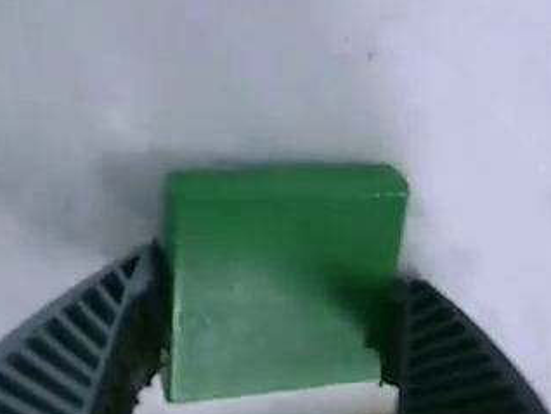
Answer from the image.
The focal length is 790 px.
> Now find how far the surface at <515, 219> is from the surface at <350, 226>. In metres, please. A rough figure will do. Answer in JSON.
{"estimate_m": 0.03}
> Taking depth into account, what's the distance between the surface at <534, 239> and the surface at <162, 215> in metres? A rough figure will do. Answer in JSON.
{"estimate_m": 0.06}
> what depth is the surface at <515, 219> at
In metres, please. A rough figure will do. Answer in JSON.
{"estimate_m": 0.14}
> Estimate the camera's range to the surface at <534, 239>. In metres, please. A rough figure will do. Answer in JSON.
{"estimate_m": 0.14}
